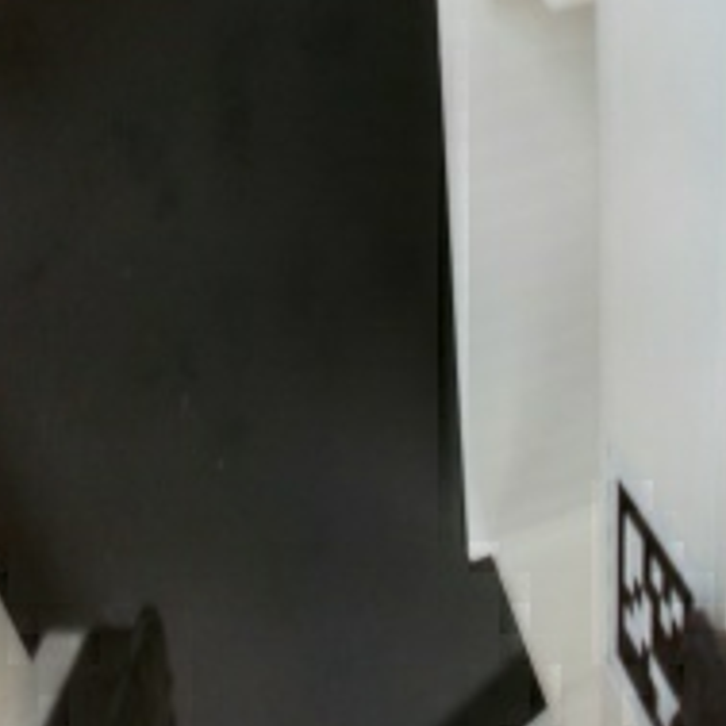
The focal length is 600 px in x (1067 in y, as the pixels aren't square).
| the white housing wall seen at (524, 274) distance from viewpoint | 19.7 centimetres |
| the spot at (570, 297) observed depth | 20.1 centimetres |
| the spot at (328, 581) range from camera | 21.0 centimetres |
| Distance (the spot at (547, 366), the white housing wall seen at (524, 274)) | 2.1 centimetres |
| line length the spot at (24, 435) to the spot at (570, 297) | 17.3 centimetres |
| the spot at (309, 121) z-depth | 18.0 centimetres |
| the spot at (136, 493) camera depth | 19.3 centimetres |
